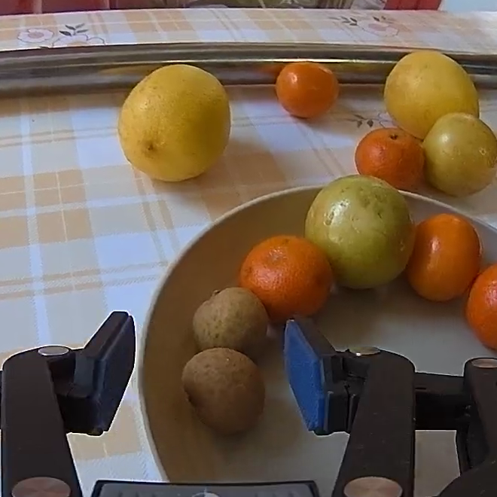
Exceeds 4 centimeters in width: the big lemon at 172,126? Yes or no?

Yes.

Before the grasp: does the tangerine at 290,275 fit within a 6.5 centimeters grip aperture? Yes or no?

Yes.

Find the distance between the plate at 390,316 and the camera.

22.8 centimeters.

Which is the far one, the brown fruit at 223,381 or the big lemon at 172,126?

The big lemon.

What's the range from the camera to the tangerine at 290,275?

20.5 centimeters.

